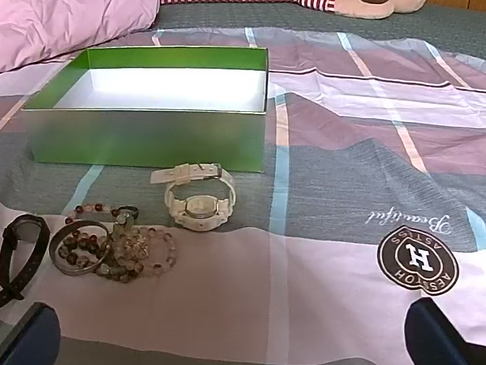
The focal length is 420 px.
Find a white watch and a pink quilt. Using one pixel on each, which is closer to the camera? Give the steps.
White watch: pixel (204, 210), depth ≈ 37.3 cm
Pink quilt: pixel (28, 12), depth ≈ 69.0 cm
Compare the depths: 37.3 < 69.0
Answer: white watch
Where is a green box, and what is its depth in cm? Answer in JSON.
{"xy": [189, 116], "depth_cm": 40.7}
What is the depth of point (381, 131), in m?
0.52
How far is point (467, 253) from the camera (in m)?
0.34
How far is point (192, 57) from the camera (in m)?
0.57
